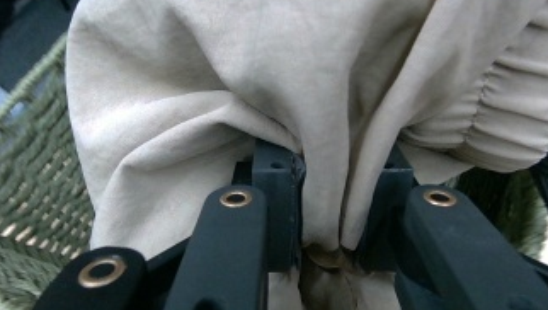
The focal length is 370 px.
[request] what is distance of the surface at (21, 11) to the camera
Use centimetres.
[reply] 180.9cm
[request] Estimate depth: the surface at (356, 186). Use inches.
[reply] 3.3in
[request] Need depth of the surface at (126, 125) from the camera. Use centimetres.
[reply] 9.9cm
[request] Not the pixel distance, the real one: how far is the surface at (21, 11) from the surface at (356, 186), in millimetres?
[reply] 2229mm
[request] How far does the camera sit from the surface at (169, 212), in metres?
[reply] 0.101m
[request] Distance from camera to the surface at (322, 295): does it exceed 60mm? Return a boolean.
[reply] True
